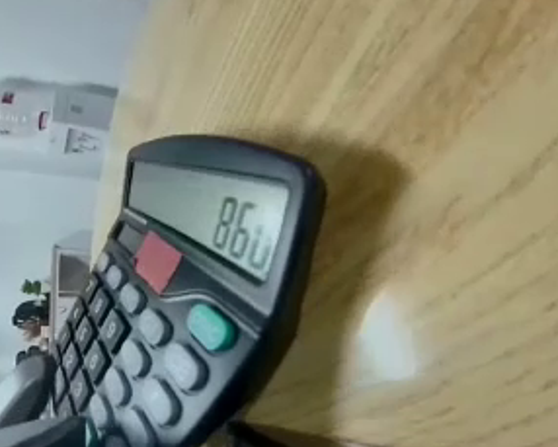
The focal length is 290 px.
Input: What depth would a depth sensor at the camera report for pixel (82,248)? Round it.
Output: It's 2.2 m away.
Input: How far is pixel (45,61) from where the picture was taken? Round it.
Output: Approximately 1.1 m.
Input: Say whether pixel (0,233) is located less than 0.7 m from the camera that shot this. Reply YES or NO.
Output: NO
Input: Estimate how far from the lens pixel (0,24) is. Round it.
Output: About 0.9 m.
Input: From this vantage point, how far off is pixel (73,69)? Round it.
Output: The depth is 1.2 m.
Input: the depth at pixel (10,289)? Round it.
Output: I'd estimate 2.0 m.
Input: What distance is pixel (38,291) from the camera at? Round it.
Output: 1.9 m.
